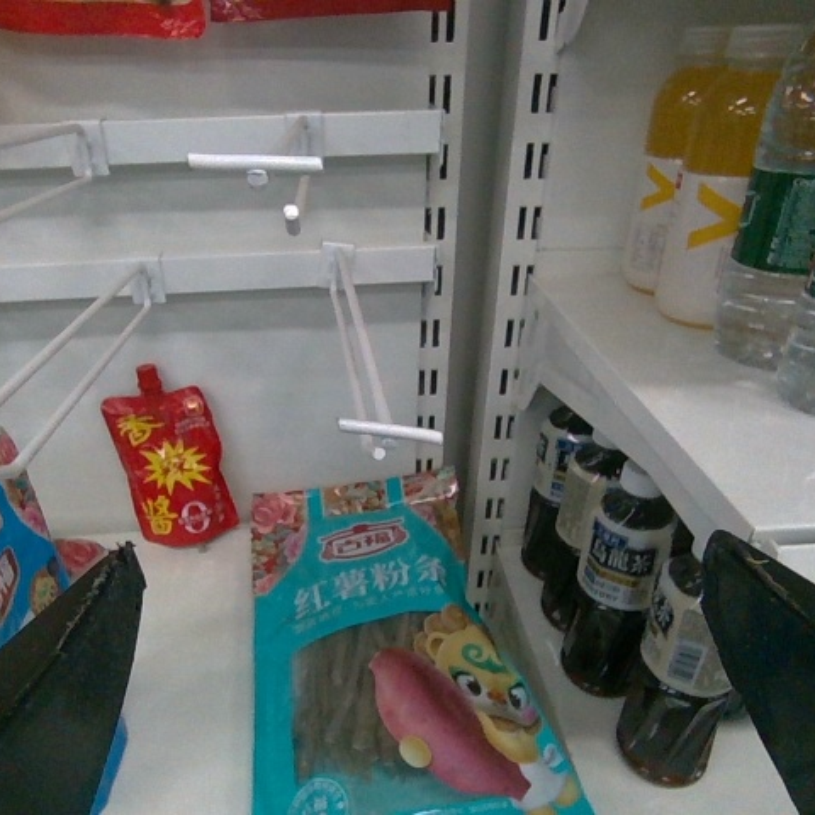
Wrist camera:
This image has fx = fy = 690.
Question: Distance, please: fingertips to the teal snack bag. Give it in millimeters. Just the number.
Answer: 384

